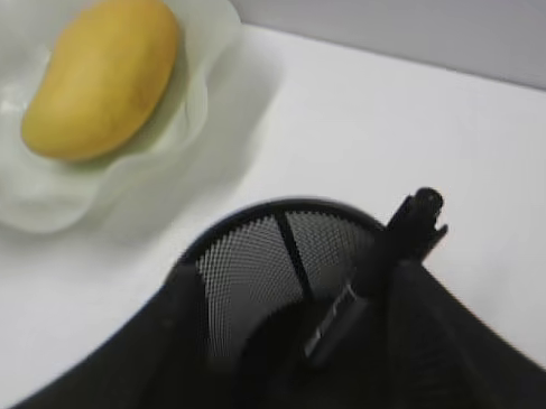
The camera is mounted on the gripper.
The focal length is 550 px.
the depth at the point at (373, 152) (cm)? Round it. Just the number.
30
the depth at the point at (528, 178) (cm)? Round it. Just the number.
27
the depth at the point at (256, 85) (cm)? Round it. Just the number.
34
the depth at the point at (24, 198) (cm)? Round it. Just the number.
33
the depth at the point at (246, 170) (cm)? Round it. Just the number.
31
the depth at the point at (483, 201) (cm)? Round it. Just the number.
27
